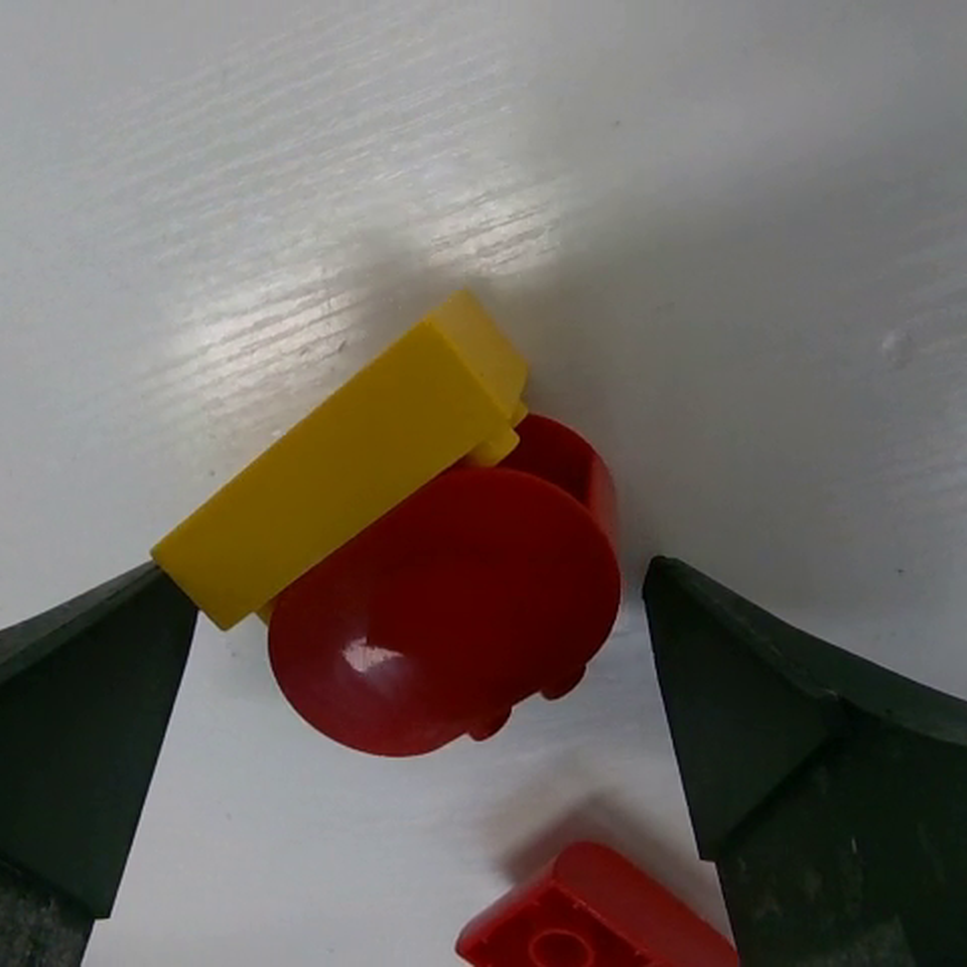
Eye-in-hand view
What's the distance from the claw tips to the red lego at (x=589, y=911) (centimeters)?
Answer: roughly 7 centimeters
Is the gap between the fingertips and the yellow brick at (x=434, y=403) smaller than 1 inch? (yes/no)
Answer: no
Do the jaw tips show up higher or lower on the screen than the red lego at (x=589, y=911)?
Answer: higher
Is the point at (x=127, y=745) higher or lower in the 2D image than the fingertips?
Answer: lower
